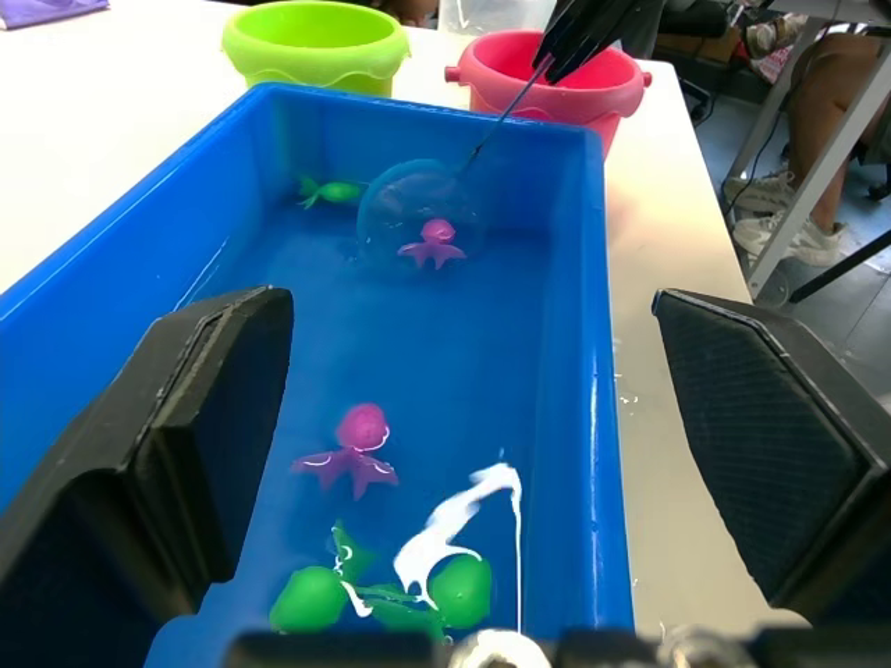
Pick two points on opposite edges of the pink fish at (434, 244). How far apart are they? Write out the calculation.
Physical size ≈ 2.6 cm
Endpoints: (410, 255), (454, 236)
Size in the image = √((454 − 410)² + (255 − 236)²) = 48 px
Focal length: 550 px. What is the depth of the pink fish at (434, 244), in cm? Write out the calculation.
Depth = focal length × physical size ÷ size in the image = 550 × 2.6 ÷ 48 = 29.8 cm
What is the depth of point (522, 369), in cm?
23.9
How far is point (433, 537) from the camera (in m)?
0.180
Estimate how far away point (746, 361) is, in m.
0.071
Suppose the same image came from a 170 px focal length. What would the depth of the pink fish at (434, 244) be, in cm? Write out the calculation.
Depth = focal length × physical size ÷ size in the image = 170 × 2.6 ÷ 48 = 9.2 cm
